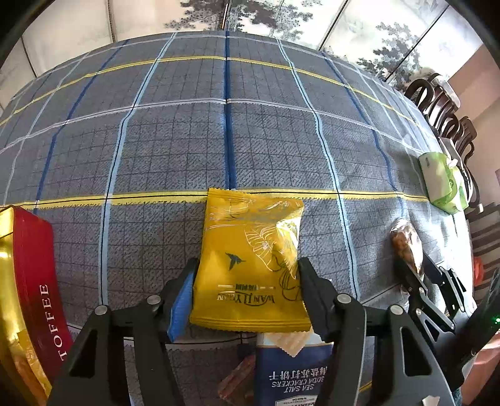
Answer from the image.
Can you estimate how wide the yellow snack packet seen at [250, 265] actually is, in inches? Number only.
2.2

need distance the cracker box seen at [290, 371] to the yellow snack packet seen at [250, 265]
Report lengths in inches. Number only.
2.8

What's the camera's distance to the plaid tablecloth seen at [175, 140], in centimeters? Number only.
15.2

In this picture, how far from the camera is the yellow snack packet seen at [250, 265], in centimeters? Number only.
10.4

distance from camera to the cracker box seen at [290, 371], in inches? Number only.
3.2

